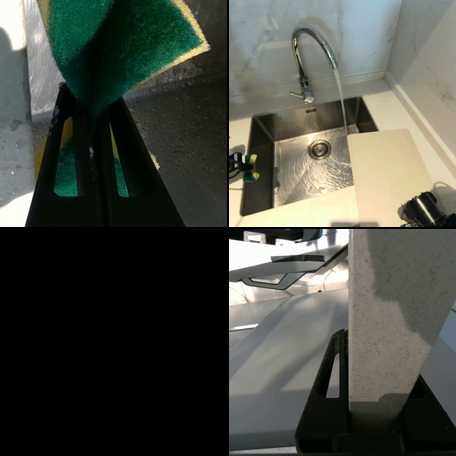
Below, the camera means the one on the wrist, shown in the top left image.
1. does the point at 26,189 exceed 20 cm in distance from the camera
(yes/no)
No
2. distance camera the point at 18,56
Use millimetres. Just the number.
99
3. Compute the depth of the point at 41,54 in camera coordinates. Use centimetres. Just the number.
33.3
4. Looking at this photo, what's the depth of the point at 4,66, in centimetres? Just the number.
9.8
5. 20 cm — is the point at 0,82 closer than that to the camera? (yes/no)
Yes
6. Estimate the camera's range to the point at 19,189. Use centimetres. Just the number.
12.0
